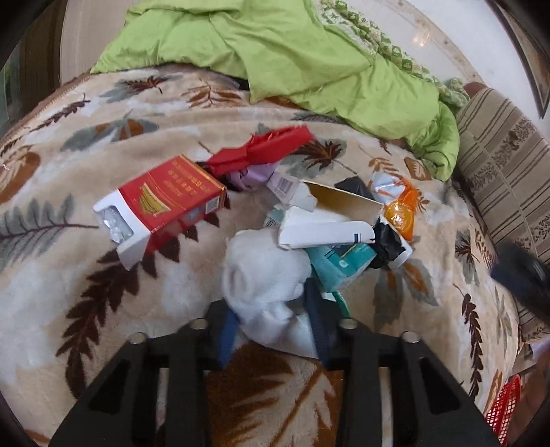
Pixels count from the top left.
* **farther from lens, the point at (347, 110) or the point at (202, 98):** the point at (347, 110)
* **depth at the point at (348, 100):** 41 cm
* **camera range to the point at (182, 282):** 12 cm
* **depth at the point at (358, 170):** 29 cm
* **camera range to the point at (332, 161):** 28 cm
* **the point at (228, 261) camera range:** 10 cm
